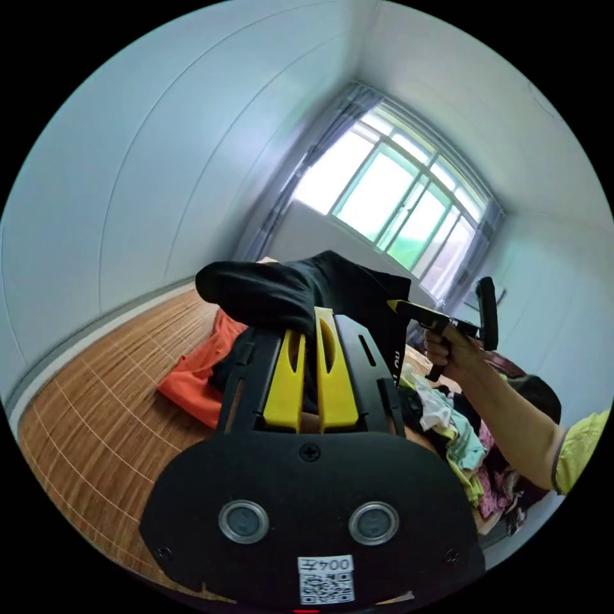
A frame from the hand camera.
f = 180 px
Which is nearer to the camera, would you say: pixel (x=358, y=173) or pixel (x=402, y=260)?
From the camera's viewpoint, the closer of pixel (x=358, y=173) and pixel (x=402, y=260) is pixel (x=358, y=173).

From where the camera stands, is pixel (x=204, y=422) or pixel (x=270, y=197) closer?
Checking pixel (x=204, y=422) against pixel (x=270, y=197), the one with less depth is pixel (x=204, y=422).

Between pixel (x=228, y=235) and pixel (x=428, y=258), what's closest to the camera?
The nearer to the camera, of pixel (x=228, y=235) and pixel (x=428, y=258), is pixel (x=228, y=235).

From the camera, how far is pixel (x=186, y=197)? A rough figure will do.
Looking through the camera, pixel (x=186, y=197) is about 3 ft away.

